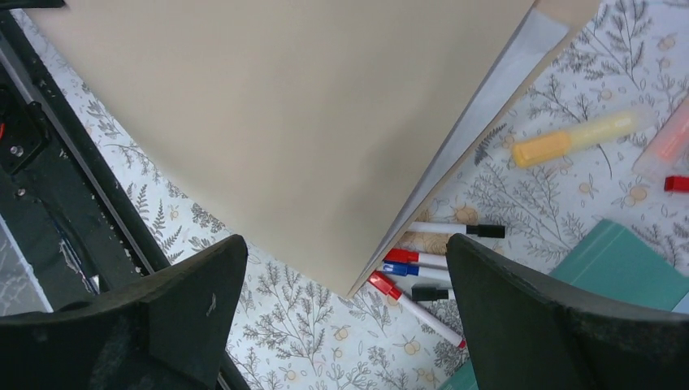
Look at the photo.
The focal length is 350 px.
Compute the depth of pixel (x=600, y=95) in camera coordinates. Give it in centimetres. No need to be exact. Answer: Pixel (x=600, y=95) sits about 32 cm away.
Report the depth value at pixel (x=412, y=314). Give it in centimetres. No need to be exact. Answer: Approximately 34 cm.
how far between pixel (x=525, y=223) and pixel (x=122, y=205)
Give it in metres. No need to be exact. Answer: Around 0.45 m, point to point.
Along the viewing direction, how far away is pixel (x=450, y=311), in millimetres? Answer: Pixel (x=450, y=311) sits about 328 mm away.
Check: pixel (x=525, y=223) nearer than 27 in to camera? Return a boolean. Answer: true
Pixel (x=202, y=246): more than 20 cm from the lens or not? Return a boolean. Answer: true
